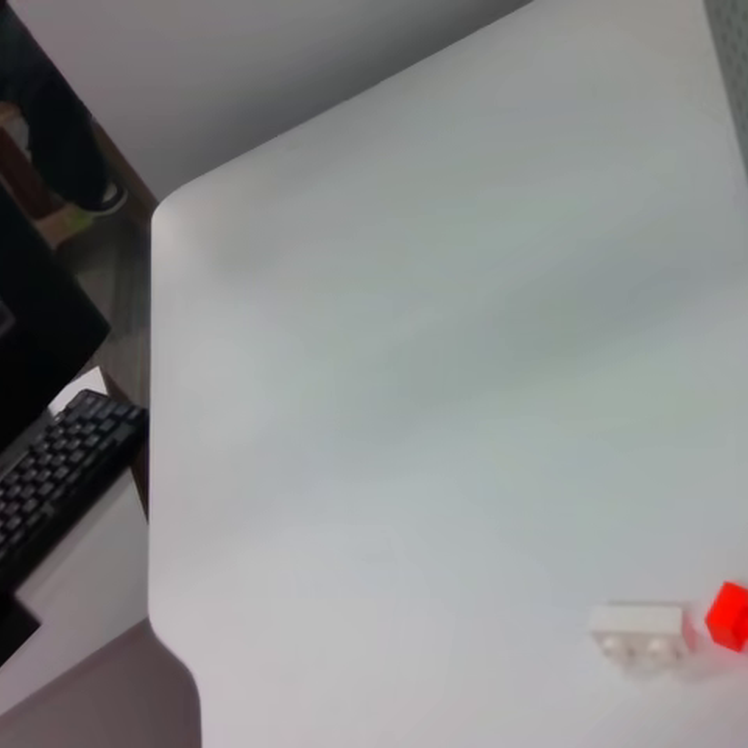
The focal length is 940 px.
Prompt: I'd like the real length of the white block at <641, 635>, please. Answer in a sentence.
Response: The longest visible dimension of the white block at <641, 635> is 1.3 inches.

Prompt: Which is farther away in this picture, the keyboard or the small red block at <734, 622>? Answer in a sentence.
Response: Comparing the keyboard with the small red block at <734, 622>, the object at greater depth is the keyboard.

